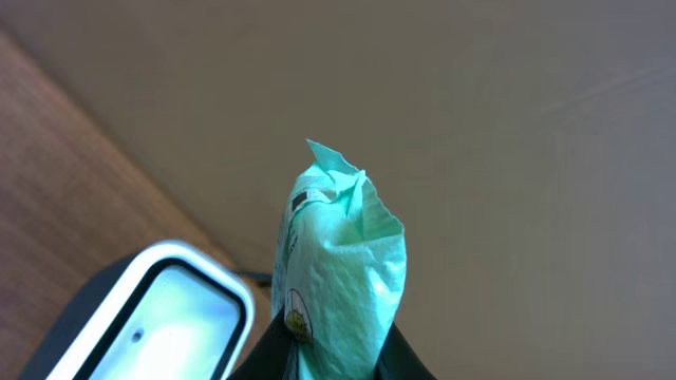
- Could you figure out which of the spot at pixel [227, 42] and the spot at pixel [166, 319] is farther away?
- The spot at pixel [227, 42].
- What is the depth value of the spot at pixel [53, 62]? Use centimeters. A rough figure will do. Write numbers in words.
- Twenty-four centimetres.
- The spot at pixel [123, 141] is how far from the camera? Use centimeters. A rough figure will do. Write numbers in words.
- Twenty-eight centimetres.
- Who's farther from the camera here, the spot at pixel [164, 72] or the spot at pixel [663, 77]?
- The spot at pixel [164, 72].
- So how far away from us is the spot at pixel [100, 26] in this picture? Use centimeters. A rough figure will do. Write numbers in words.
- Twenty-two centimetres.
